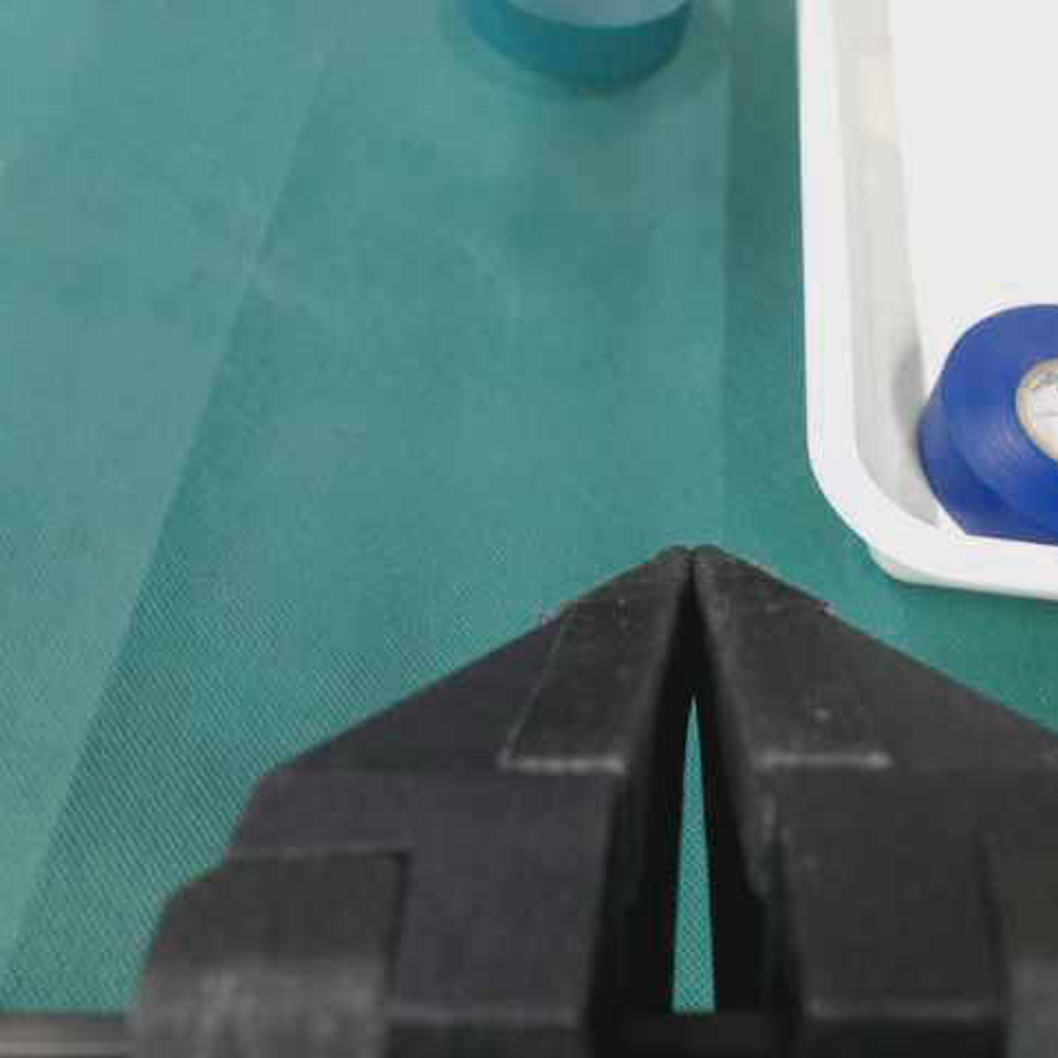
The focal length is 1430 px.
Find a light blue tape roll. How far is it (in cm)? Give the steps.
Pixel: (576, 34)
Edges: (490, 44), (679, 44)
Apparent span = 679 − 490 = 189 px
Real span ≈ 5.8 cm
Depth = focal length × real span ÷ apparent span = 1430 × 5.8 ÷ 189 = 43.9 cm
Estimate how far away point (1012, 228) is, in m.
0.422
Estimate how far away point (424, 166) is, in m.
0.395
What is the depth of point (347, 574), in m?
0.314
